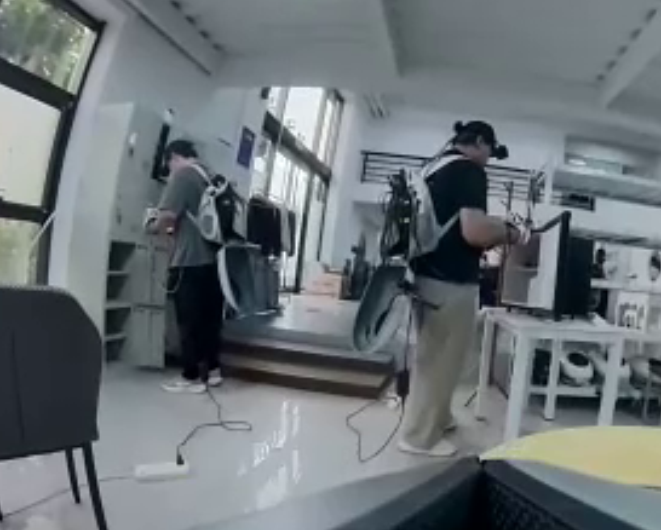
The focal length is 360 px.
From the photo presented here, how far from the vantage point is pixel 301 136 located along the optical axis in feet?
16.571

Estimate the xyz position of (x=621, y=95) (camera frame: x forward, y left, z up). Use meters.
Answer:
(2.412, -2.450, 1.626)

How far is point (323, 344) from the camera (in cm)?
316.2

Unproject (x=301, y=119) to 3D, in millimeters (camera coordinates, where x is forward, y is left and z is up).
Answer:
(5042, 461, 1962)

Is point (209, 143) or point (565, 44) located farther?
point (209, 143)

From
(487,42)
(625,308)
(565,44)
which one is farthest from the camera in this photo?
(625,308)

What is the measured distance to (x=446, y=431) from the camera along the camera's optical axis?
188.0cm

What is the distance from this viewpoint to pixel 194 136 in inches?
119.78

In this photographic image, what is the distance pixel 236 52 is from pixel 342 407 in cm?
337.6

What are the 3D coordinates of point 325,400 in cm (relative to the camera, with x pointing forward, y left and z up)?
(240.9, 6.3, -89.2)

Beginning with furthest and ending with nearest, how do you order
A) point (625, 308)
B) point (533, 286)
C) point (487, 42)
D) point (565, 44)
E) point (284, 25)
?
point (625, 308) > point (284, 25) > point (487, 42) > point (565, 44) > point (533, 286)

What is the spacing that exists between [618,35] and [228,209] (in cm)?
298.3

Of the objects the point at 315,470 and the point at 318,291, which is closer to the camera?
the point at 315,470

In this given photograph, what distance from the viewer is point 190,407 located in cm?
211.4

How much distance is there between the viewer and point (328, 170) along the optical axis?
16.903 ft

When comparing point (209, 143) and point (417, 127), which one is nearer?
point (209, 143)

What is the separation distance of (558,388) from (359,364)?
149.5cm

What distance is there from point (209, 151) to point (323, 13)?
146.3 cm

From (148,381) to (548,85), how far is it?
3877 millimetres

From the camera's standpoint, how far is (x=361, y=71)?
3.176m

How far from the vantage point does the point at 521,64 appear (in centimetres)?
263.8

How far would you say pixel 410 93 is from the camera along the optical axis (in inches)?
122.77

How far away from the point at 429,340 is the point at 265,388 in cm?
137.5
